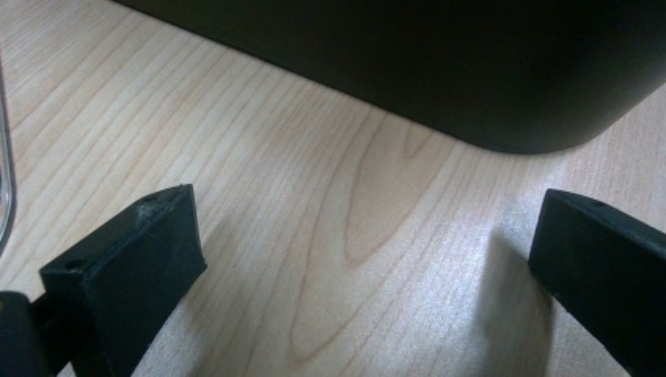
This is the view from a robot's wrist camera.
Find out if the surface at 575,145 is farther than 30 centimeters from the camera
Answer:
Nope.
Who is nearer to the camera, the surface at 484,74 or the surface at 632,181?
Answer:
surface at 484,74
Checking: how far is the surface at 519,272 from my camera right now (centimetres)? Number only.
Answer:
9.4
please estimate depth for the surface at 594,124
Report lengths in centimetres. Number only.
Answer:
9.6
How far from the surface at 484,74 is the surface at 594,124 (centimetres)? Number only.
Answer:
3.9
